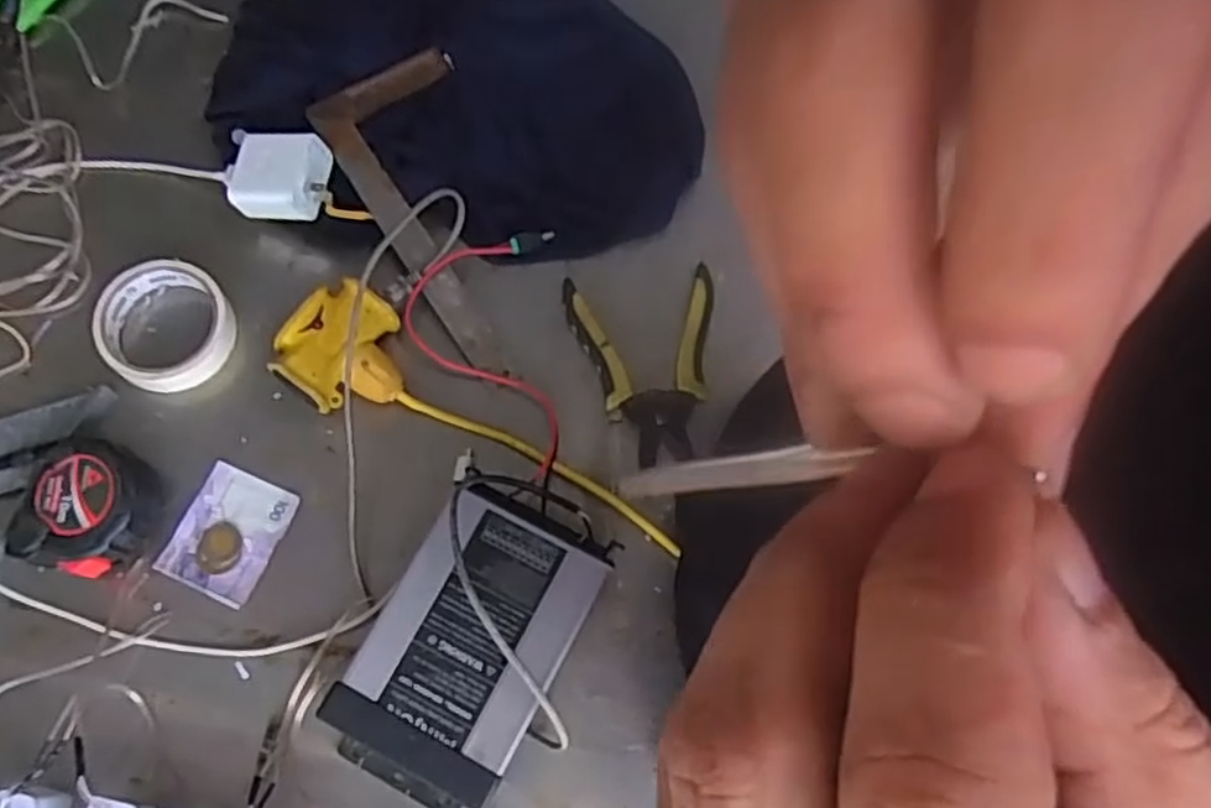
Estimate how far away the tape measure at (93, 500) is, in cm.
57.1
